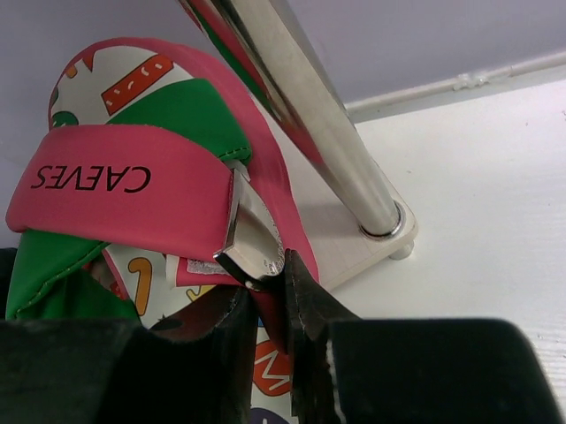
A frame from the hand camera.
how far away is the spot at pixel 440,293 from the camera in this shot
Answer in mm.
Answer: Approx. 256 millimetres.
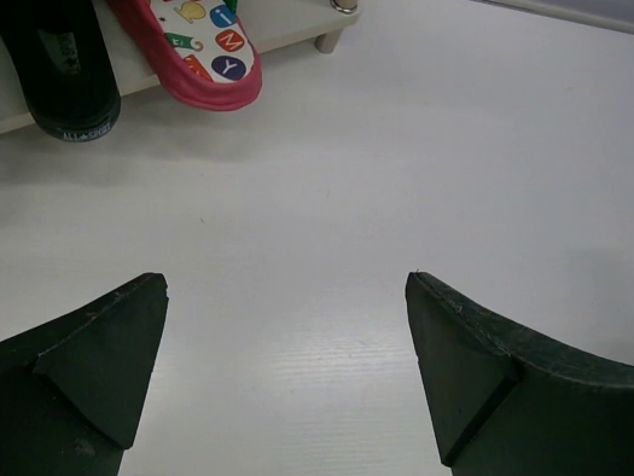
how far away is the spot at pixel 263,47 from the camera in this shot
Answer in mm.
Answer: Approx. 447 millimetres.
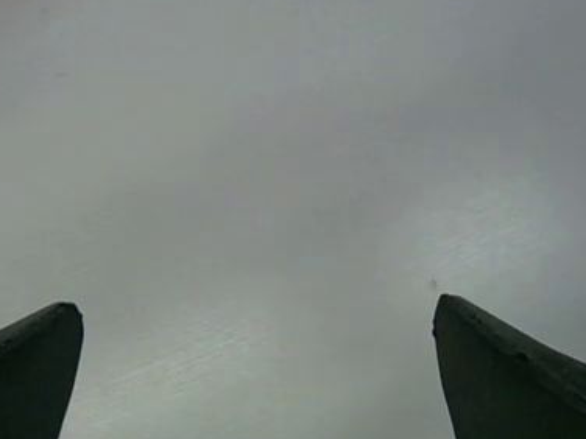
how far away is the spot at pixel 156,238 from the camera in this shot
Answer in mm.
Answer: Approx. 366 millimetres.
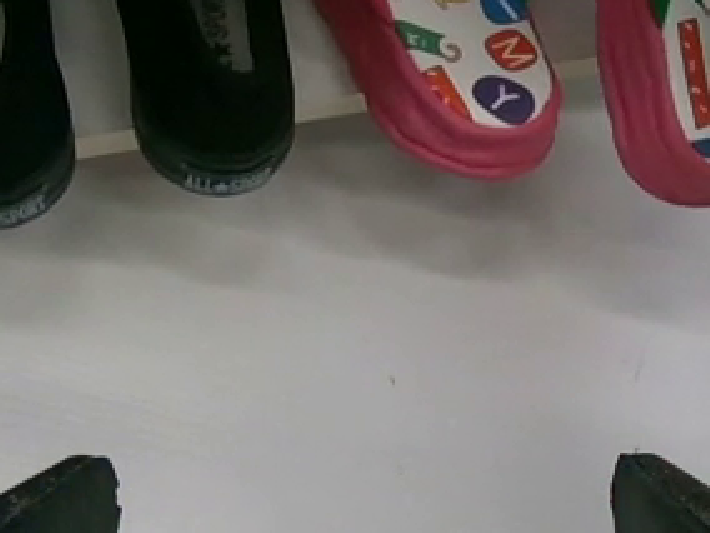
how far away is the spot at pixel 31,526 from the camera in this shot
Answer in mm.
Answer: Approx. 118 millimetres.
